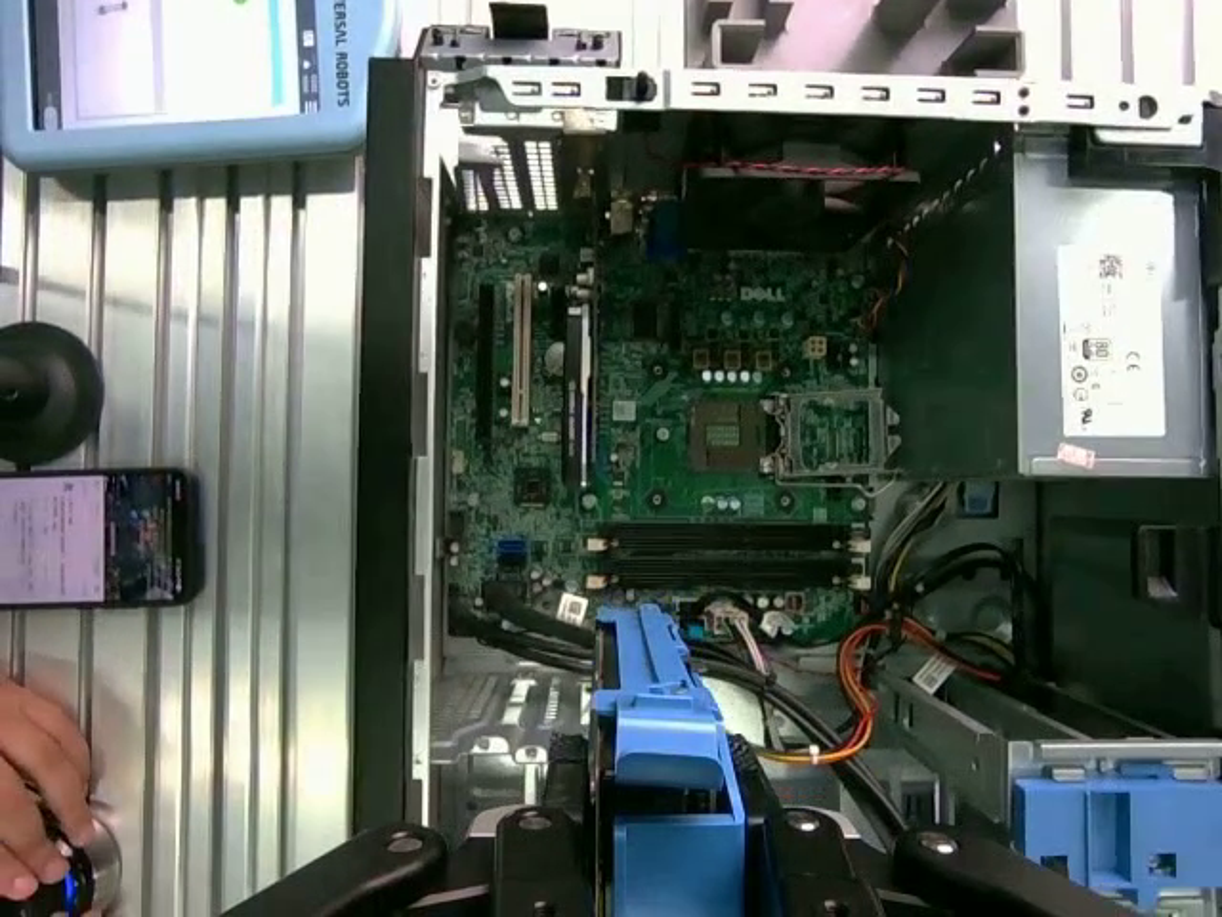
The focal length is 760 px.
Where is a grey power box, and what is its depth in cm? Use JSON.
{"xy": [1045, 339], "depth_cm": 30.3}
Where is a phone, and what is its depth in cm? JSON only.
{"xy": [90, 539], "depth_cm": 43.0}
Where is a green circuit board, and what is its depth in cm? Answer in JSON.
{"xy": [701, 335], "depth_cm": 44.3}
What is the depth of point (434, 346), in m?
0.286
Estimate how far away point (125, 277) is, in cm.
44.9
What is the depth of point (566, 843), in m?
0.102
